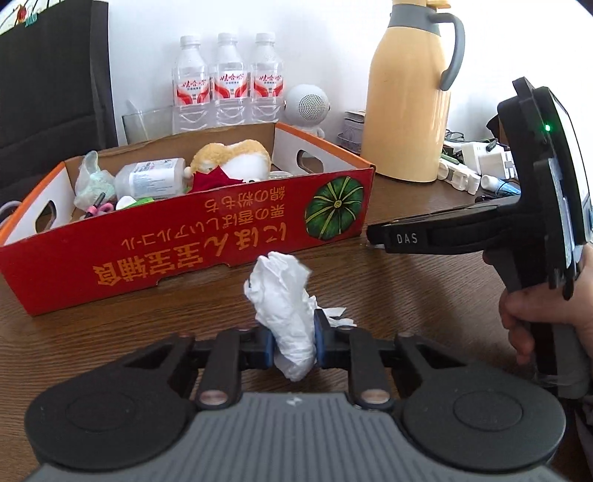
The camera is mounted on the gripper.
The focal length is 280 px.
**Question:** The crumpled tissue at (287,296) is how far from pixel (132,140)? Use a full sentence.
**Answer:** Between pixel (132,140) and the crumpled tissue at (287,296), the distance is 15.8 inches.

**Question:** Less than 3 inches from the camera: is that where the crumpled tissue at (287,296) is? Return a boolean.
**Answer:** false

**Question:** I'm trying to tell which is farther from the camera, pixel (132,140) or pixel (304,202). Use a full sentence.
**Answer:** In terms of distance to the camera, between pixel (132,140) and pixel (304,202) the larger belongs to pixel (132,140).

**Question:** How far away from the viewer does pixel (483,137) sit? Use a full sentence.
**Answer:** Looking through the camera, pixel (483,137) is about 28.3 inches away.

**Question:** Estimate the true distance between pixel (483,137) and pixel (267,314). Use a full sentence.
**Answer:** Pixel (483,137) and pixel (267,314) sit about 38.2 inches from each other.

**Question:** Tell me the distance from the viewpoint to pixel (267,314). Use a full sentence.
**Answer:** As far as I can tell, pixel (267,314) is 4.4 inches from the camera.

